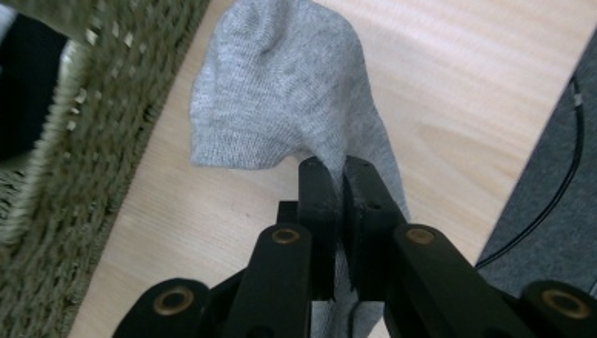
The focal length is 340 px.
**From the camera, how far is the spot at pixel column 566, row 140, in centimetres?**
76.7 cm

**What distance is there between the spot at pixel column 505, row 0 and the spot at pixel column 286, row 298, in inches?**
7.5 in

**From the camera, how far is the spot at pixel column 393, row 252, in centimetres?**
7.3 cm

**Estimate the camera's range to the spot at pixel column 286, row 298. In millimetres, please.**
56 mm

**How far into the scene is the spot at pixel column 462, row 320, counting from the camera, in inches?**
2.0 in

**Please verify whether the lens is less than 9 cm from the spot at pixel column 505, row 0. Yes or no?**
No

